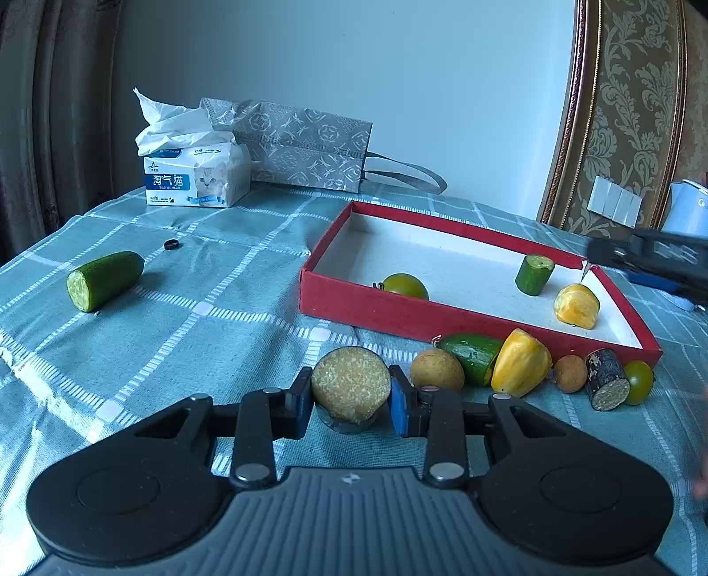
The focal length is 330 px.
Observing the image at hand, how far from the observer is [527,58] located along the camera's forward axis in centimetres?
54.0

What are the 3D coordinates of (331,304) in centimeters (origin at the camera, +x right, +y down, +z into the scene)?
(-1.3, 0.6, 21.8)

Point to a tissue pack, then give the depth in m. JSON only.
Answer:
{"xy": [196, 177], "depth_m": 0.362}

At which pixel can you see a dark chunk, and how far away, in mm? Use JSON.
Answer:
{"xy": [606, 378], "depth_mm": 166}

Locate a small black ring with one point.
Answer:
(171, 244)

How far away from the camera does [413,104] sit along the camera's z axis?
660mm

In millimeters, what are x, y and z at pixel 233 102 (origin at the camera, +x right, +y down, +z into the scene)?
(-187, -309, 442)

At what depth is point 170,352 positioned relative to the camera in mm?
178

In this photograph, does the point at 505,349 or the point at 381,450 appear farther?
the point at 505,349

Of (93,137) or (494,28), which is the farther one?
(93,137)

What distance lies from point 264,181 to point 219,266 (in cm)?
25.0

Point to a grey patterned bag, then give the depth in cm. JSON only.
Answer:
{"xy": [301, 145], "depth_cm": 47.2}

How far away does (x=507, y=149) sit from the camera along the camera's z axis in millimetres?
669

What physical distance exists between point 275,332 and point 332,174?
344mm

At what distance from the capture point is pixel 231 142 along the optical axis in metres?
0.376

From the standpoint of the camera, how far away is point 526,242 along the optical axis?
13.82 inches

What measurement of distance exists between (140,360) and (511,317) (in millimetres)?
282

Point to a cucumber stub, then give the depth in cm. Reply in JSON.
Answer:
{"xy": [535, 273], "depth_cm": 28.9}

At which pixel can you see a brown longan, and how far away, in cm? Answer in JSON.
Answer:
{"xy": [436, 370], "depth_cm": 17.1}

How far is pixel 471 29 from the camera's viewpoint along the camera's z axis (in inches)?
21.04

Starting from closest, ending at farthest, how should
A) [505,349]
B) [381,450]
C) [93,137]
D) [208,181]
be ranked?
[381,450] → [505,349] → [208,181] → [93,137]

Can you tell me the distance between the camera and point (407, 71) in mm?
620

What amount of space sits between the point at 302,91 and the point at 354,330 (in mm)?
692
